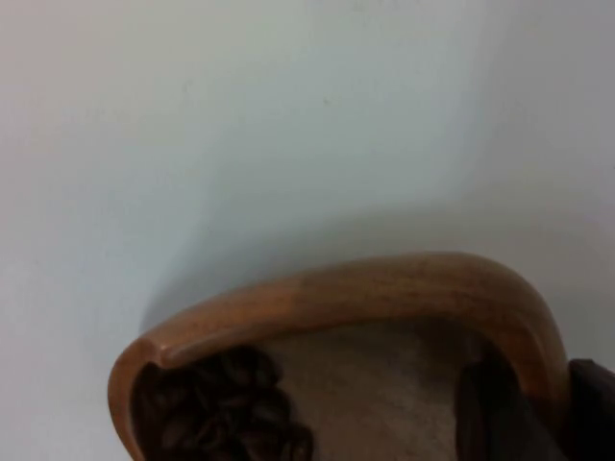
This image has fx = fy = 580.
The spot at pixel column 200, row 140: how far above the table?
approx. 0 millimetres

